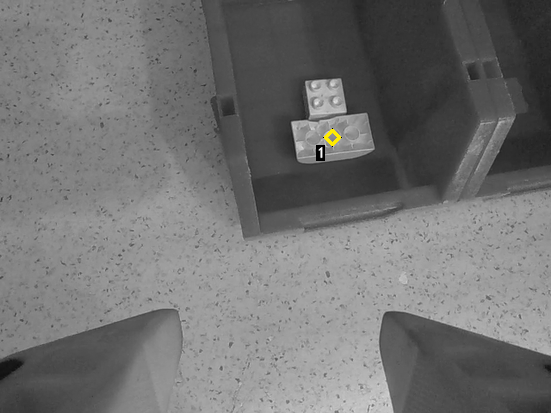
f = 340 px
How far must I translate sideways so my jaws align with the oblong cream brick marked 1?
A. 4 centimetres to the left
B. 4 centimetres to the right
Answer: B
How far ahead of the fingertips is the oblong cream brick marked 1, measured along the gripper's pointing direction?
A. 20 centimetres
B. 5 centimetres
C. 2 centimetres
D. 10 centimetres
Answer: A
